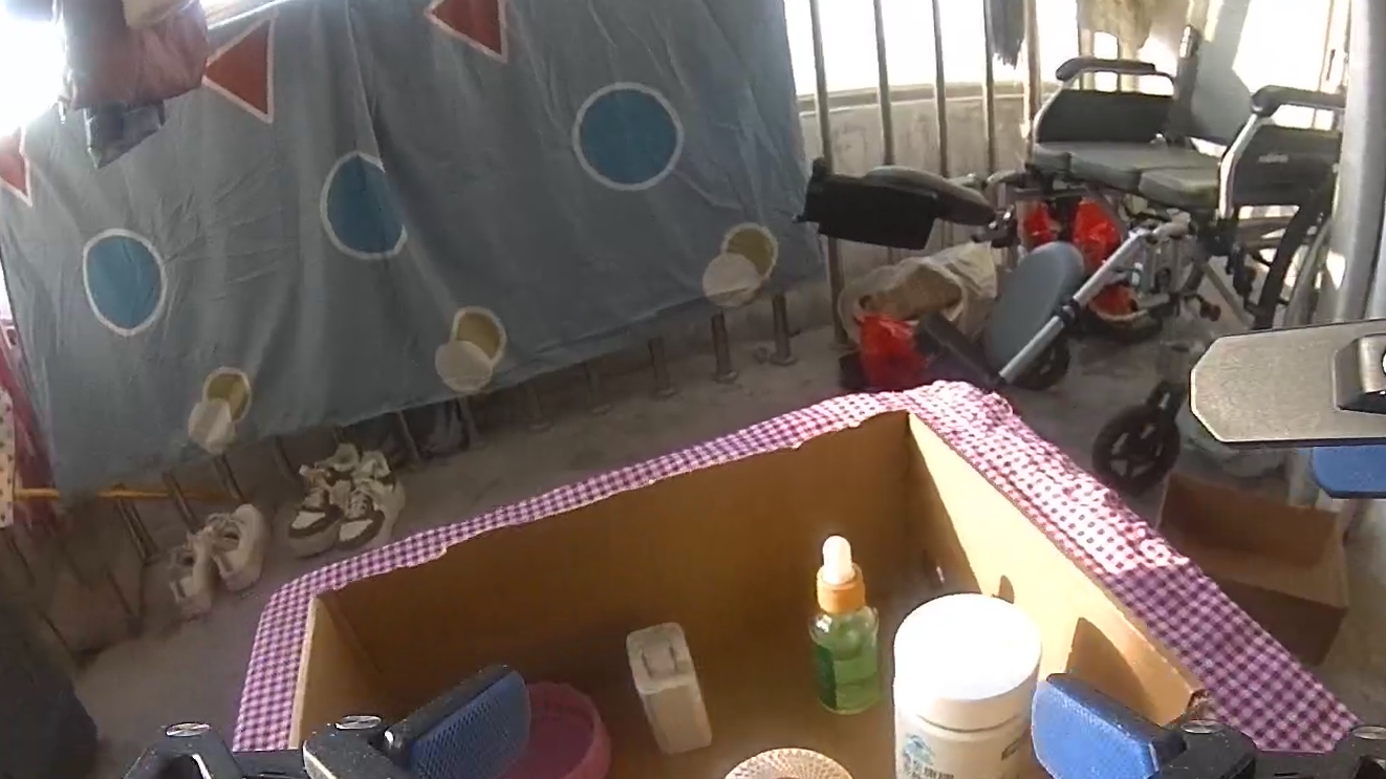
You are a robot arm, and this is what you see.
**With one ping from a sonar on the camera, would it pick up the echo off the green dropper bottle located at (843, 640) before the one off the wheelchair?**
Yes.

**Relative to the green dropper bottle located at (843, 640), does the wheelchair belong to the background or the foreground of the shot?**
The background.

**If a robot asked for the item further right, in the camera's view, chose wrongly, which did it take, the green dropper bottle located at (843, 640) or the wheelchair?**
The green dropper bottle.

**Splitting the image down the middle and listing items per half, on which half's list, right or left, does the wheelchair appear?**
Right.

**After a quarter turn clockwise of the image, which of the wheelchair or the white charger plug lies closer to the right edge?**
The wheelchair.

